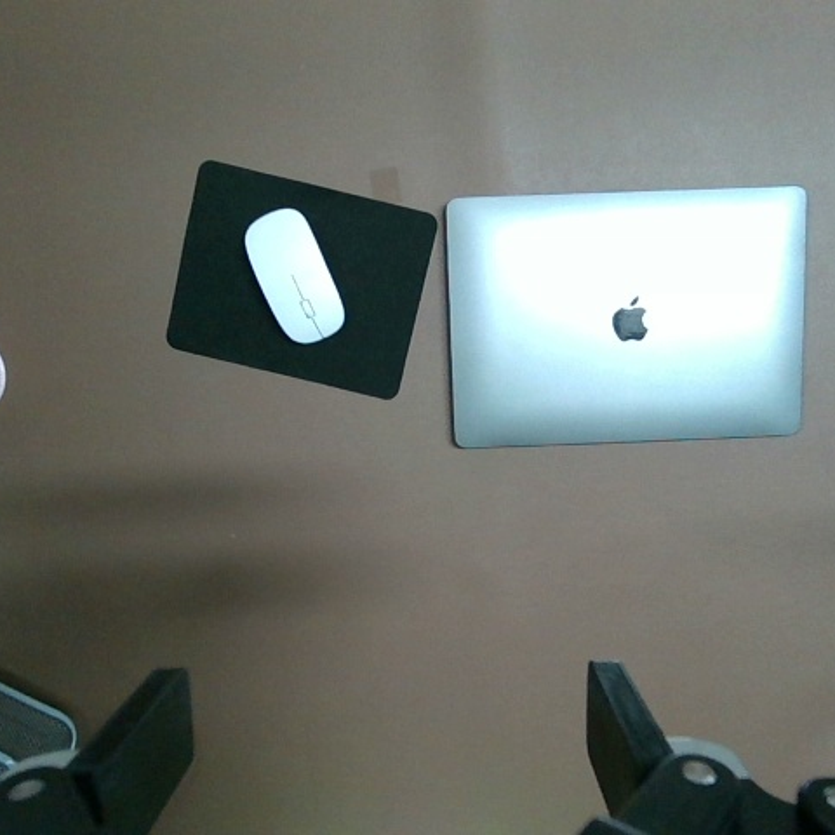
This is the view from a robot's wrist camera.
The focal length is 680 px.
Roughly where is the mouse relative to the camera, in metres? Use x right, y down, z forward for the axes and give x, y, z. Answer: (-0.126, -0.148, 0.550)
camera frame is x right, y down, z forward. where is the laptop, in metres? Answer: (0.175, -0.094, 0.573)
